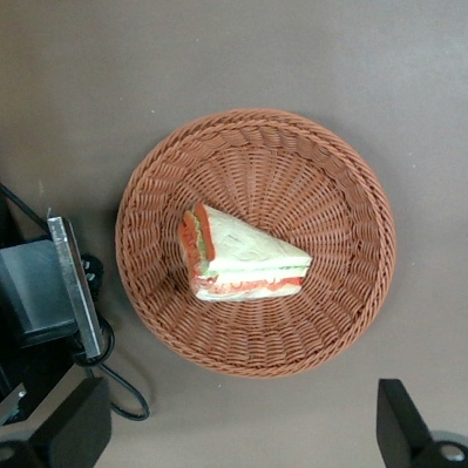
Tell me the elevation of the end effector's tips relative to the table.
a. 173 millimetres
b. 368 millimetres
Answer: b
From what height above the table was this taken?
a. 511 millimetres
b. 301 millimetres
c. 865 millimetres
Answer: a
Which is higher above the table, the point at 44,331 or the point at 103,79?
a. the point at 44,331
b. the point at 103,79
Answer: a
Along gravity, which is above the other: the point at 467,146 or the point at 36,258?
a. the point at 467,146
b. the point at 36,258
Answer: b
